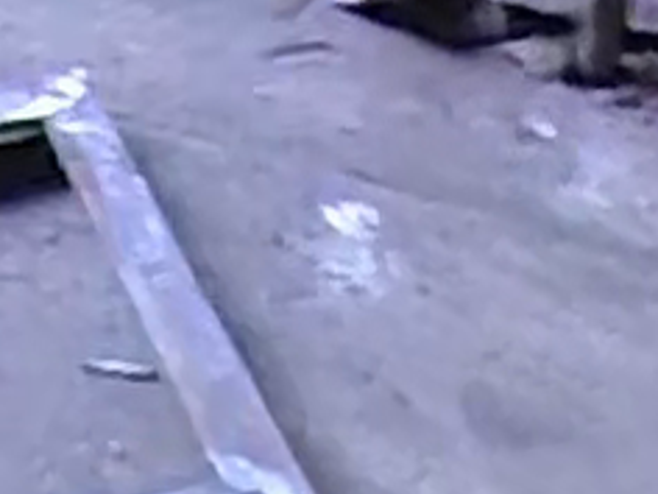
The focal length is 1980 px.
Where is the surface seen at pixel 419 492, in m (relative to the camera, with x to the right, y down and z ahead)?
(0.044, 0.121, 0.981)

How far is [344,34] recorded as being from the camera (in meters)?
1.352

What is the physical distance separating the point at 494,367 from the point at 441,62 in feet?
1.022

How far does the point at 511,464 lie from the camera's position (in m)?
1.001

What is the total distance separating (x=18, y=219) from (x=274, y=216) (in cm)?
15.1

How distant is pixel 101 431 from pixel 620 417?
26.2cm

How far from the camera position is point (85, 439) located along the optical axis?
3.284 ft

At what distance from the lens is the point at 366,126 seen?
4.092 feet

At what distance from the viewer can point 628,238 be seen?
1151 millimetres

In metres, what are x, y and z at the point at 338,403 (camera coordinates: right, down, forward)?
(0.005, 0.082, 1.044)

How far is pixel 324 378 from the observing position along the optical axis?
106.2 cm

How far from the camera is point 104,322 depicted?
42.96 inches

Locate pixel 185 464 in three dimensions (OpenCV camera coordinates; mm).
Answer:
(-71, 107, 975)

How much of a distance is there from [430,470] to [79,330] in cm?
22.2

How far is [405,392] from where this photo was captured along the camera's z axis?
1.051 m

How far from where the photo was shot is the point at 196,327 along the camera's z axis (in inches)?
41.88

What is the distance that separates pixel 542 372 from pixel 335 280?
139 millimetres
